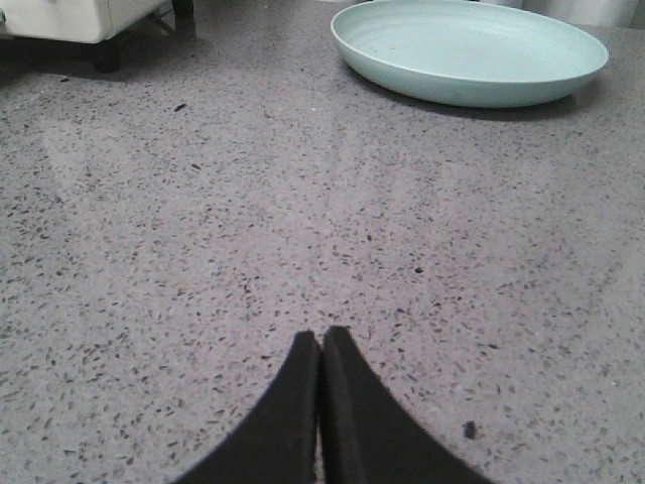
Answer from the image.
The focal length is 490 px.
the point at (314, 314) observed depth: 18 cm
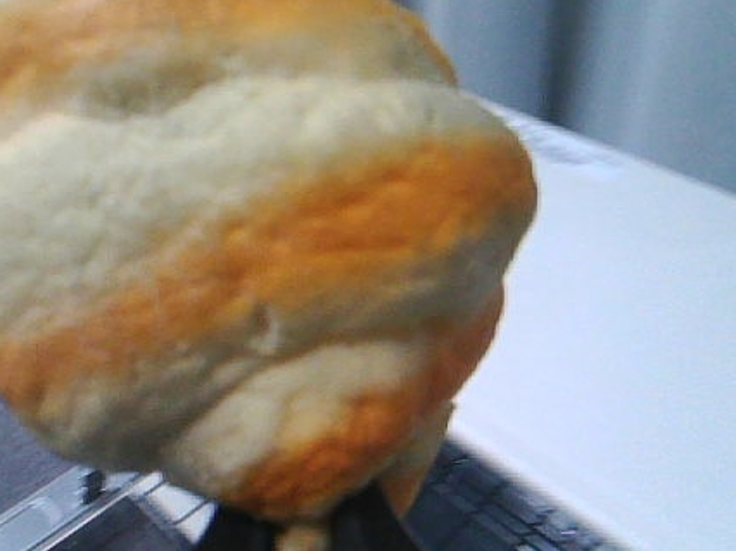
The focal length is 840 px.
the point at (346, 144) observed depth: 9 cm
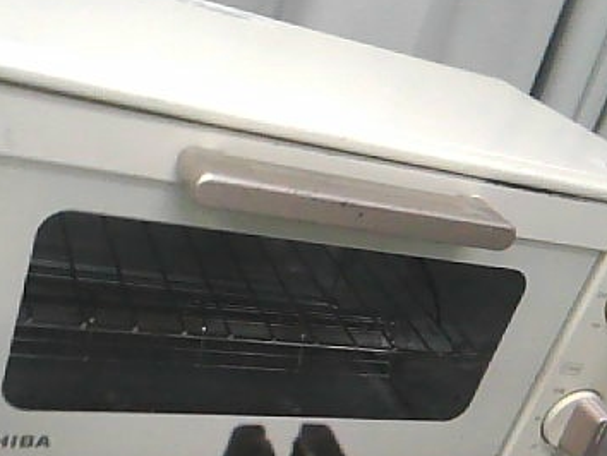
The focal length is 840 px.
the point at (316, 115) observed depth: 32 cm
